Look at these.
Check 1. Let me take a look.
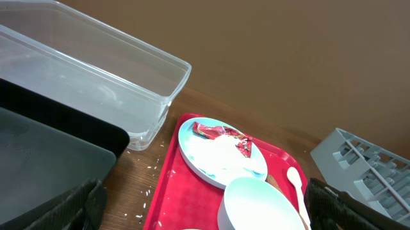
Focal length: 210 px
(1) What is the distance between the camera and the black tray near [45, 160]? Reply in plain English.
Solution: Estimated at 250 mm.
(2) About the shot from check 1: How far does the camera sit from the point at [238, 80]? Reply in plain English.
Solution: Depth: 593 mm.
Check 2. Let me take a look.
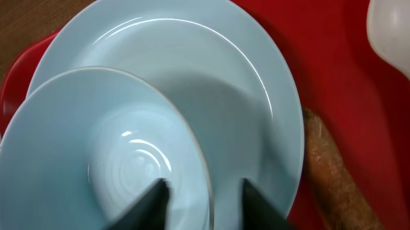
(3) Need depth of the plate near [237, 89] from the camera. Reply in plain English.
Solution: 123 mm or so.
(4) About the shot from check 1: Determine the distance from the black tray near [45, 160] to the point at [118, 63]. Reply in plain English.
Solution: 265 mm or so.
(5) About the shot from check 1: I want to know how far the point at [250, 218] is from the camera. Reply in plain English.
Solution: 297 mm, roughly.
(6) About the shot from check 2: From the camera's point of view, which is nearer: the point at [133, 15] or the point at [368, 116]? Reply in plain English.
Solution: Looks like the point at [368, 116].
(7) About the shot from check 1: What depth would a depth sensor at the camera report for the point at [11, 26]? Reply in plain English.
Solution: Approximately 363 mm.
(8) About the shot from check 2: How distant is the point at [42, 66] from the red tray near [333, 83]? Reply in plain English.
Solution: roughly 189 mm
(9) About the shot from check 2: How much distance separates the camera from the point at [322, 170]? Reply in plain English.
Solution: It's roughly 99 mm from the lens.
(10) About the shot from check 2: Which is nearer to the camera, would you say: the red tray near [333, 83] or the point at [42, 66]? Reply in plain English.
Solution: The red tray near [333, 83] is in front.
